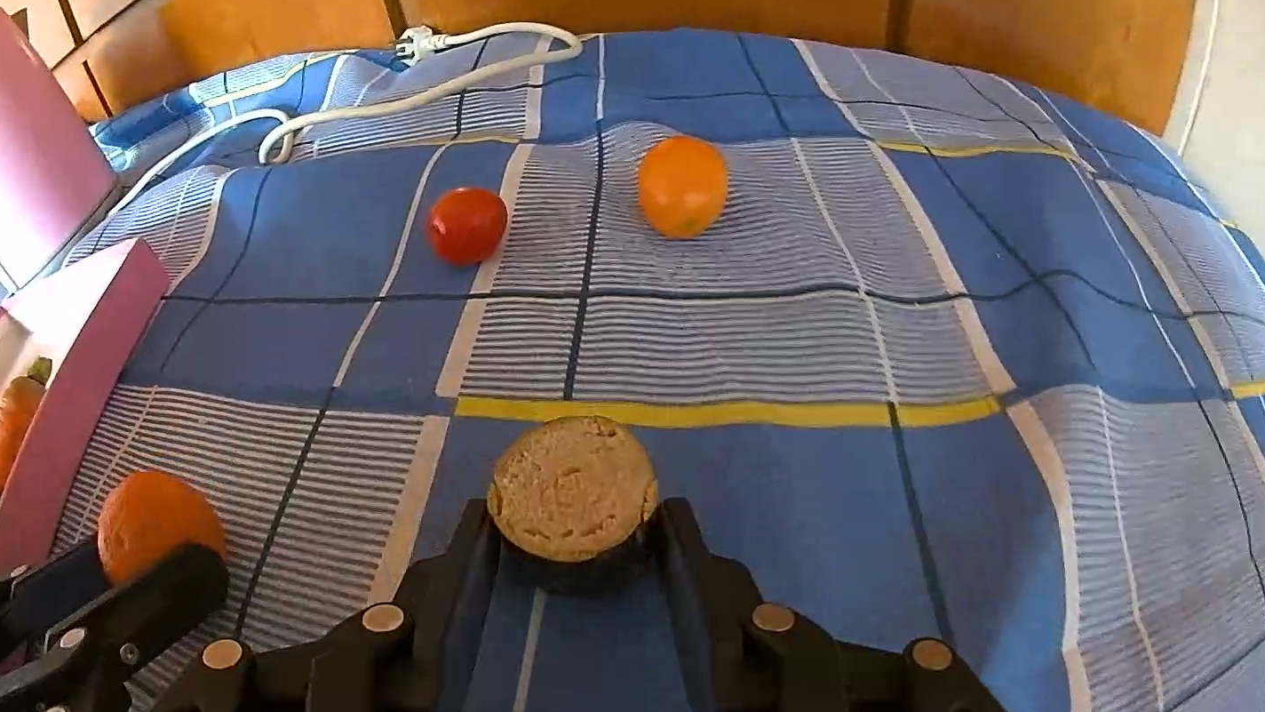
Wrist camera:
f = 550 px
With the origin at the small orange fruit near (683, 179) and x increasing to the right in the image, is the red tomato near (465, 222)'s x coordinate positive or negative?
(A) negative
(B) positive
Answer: A
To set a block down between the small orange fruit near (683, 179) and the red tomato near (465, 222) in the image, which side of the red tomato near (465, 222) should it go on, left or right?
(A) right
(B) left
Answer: A
